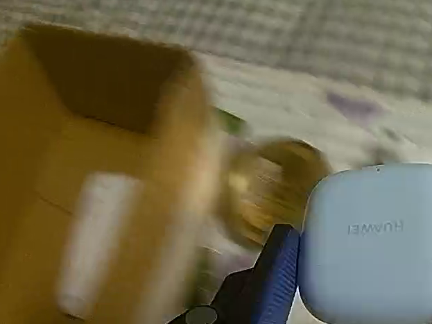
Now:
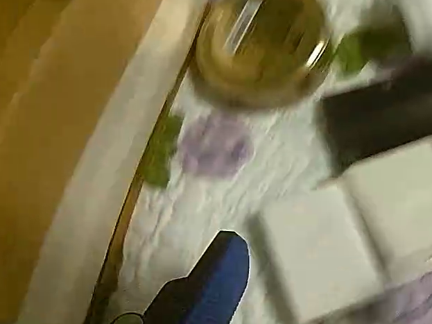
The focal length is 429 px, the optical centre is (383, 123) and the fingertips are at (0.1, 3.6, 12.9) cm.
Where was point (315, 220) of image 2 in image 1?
out of view
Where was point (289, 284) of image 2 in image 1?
out of view
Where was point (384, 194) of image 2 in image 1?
out of view
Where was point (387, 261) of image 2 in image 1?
out of view
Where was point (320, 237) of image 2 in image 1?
out of view
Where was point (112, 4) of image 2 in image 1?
[153, 171]
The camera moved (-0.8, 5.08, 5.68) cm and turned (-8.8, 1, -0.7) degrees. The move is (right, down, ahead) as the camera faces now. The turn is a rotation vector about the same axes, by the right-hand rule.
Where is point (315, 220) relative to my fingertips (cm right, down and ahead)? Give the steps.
Match in image 1: out of view, so can't triangulate
Depth ≈ 17.6 cm
Right of the camera ≈ -2.9 cm
Down from the camera ≈ 4.1 cm
From the fingertips = (right, down, depth) - fingertips = (-2.9, 4.1, 17.6) - (0.1, 3.6, 12.9) = (-3.0, 0.5, 4.7) cm
Between the fingers? no
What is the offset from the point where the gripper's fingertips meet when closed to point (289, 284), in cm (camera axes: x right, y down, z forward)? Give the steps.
Match in image 1: out of view, so can't triangulate
Depth ≈ 16.4 cm
Right of the camera ≈ -3.8 cm
Down from the camera ≈ 6.6 cm
From the fingertips = (right, down, depth) - fingertips = (-3.8, 6.6, 16.4) - (0.1, 3.6, 12.9) = (-3.9, 3.0, 3.5) cm
Between the fingers? no
